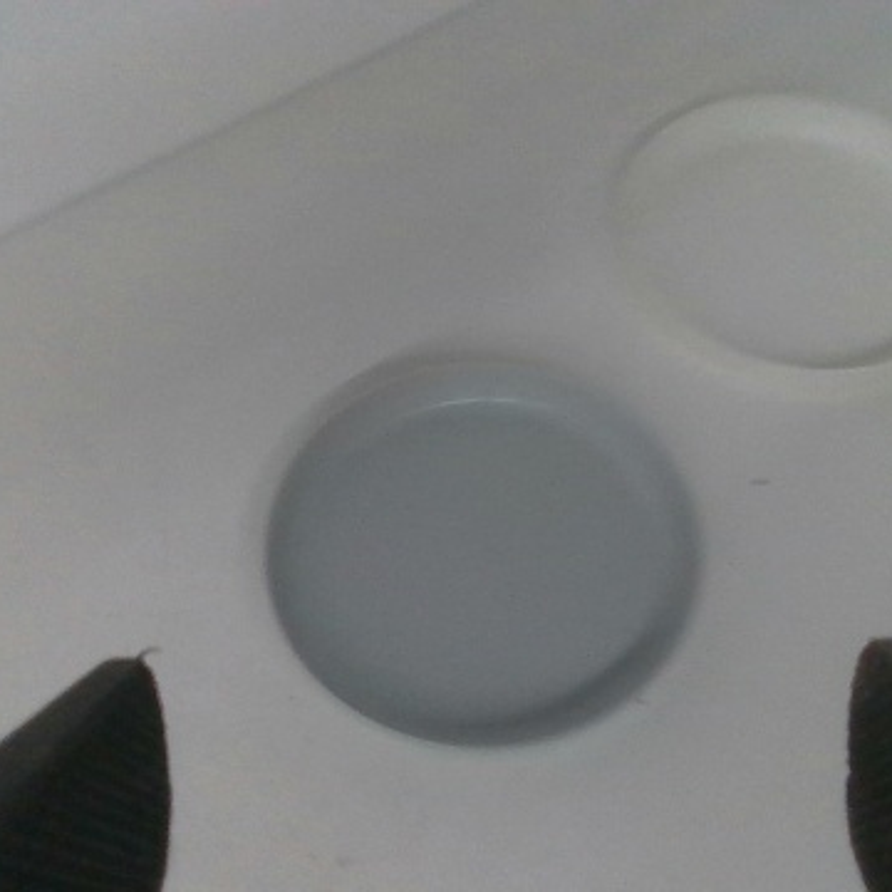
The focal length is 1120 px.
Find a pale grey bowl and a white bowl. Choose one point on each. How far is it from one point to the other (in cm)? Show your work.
Pale grey bowl: at (481, 546), depth ~ 50.1 cm
White bowl: at (794, 229), depth ~ 60.7 cm
Difference across the image ~ 23.5 cm
Depth difference = 60.7 - 50.1 = 10.6 cm
Straight-line distance = sqrt(difference across the image**2 + depth difference**2) = sqrt(23.5**2 + 10.6**2) = 25.8 cm
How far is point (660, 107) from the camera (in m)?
0.658
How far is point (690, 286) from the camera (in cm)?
58.4
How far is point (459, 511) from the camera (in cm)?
51.1
